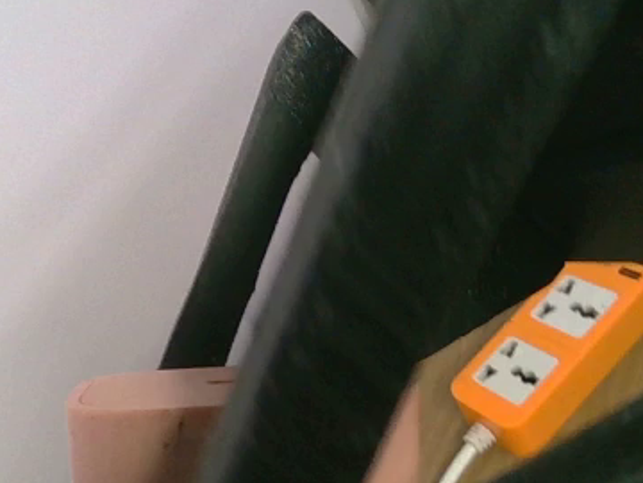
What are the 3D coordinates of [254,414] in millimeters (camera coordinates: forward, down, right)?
(50, 13, -5)

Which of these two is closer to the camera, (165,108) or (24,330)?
(24,330)

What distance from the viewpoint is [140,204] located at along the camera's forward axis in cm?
46.0

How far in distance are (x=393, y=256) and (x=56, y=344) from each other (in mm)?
407

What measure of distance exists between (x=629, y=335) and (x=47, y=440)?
345 mm

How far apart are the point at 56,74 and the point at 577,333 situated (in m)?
0.33

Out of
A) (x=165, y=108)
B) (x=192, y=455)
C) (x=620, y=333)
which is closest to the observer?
(x=192, y=455)

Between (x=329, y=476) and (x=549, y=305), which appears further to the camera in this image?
(x=549, y=305)

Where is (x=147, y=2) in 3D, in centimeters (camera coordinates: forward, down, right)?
(45.8, -15.3, -11.3)

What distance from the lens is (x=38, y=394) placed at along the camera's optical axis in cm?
40.5

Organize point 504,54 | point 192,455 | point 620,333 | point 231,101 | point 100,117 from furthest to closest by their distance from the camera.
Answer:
point 231,101 > point 100,117 > point 620,333 > point 192,455 > point 504,54

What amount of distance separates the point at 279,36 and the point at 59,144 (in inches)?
8.52

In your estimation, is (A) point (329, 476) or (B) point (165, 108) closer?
(A) point (329, 476)

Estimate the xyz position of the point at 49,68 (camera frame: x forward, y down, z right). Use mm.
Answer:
(404, -100, -159)

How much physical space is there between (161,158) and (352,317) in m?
0.44

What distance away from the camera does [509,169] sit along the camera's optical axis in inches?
1.90

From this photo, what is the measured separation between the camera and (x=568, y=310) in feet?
1.30

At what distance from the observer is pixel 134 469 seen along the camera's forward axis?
7.4 cm

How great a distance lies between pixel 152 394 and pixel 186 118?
0.42 m

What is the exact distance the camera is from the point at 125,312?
454 millimetres

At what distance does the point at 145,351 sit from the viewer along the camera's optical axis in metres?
0.47

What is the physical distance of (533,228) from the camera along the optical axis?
12.8 cm

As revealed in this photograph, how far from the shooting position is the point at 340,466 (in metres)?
0.05
